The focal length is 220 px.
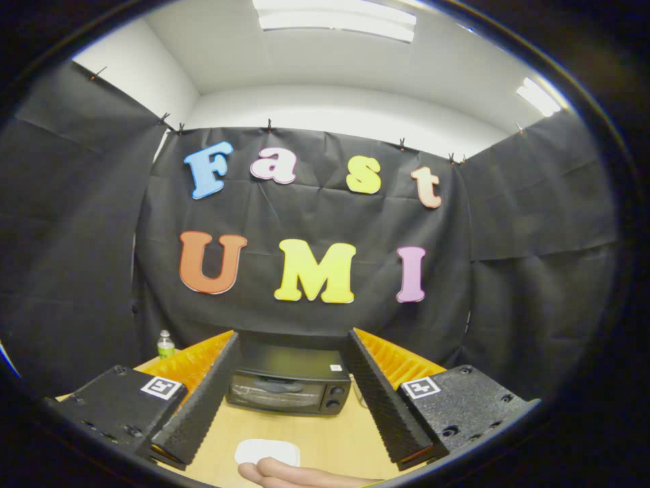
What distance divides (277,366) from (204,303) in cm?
49.9

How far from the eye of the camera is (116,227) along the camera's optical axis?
0.64 meters

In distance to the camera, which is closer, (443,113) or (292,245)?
(292,245)

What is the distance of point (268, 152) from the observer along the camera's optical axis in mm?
1092

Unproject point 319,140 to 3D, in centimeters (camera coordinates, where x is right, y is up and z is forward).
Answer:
(-1.4, 68.8, 116.2)

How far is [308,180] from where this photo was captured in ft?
3.58

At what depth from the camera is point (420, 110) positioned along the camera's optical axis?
155.6 centimetres

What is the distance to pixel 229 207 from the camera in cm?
97.4

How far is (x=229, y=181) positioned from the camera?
1015 mm

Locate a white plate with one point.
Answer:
(267,451)

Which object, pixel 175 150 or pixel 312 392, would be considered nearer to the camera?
pixel 312 392

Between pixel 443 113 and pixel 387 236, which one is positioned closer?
pixel 387 236

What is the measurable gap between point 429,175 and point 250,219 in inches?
42.57

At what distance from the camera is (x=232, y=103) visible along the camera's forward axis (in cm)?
139.0

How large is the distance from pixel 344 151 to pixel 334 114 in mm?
541

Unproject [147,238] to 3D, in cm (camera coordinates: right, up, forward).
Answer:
(-81.4, 4.2, 79.0)

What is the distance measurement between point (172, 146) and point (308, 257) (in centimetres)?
111.2

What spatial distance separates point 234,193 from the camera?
1001 millimetres
